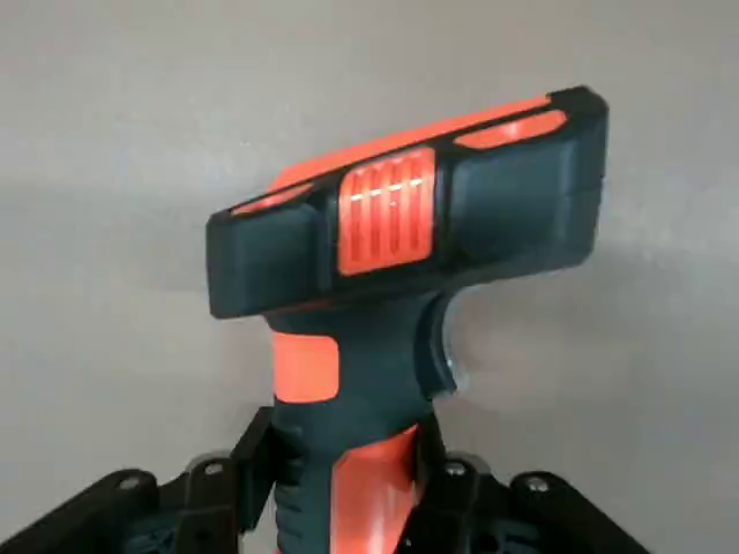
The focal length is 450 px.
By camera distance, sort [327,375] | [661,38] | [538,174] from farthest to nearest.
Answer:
[661,38], [327,375], [538,174]

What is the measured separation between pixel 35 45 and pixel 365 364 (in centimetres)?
17.0

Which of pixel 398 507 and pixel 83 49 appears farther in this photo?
pixel 83 49

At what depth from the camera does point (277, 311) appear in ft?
0.348

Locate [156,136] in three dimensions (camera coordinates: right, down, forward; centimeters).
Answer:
(-8.0, -5.5, 16.6)

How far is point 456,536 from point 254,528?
6.5cm

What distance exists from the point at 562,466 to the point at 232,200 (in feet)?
0.532

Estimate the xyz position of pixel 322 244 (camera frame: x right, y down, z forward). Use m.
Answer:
(-0.011, -0.008, 0.097)

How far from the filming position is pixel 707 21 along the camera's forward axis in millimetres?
152

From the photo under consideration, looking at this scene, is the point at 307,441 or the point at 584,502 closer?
the point at 584,502

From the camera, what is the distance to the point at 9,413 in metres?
0.181

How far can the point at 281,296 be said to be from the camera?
0.339 ft

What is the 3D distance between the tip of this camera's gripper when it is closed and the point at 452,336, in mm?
51

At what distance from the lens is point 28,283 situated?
17.5 cm

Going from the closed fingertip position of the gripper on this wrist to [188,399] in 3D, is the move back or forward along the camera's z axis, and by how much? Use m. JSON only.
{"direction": "forward", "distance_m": 0.021}

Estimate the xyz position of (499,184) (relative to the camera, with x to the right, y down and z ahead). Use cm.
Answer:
(2.4, -1.9, 8.5)

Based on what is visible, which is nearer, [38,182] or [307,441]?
[307,441]

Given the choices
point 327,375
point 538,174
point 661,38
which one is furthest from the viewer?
point 661,38

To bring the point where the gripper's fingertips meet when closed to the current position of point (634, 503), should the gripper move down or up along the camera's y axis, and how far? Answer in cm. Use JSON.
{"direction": "down", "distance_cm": 3.5}

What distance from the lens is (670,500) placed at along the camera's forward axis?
171 mm

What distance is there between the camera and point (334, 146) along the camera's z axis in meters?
0.163

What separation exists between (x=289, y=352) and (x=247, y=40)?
0.380 feet

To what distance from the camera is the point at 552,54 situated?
0.156 metres

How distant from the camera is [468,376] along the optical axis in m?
0.170

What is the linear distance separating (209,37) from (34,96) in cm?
7.1

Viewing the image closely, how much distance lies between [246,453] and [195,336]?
0.236 ft

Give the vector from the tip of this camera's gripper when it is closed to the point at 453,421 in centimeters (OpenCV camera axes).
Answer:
(4.0, 0.3, 1.6)
